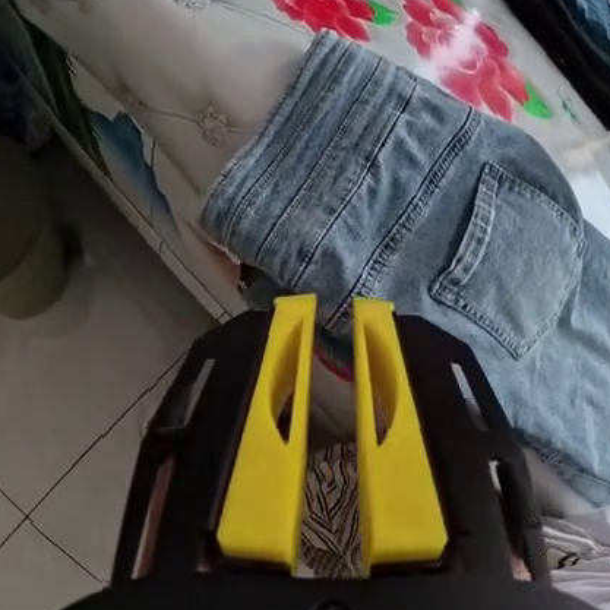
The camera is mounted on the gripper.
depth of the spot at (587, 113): 61.7 centimeters
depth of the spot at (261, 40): 34.1 centimeters
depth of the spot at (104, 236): 113.6 centimeters
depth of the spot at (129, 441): 104.8 centimeters
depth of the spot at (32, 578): 84.8 centimeters
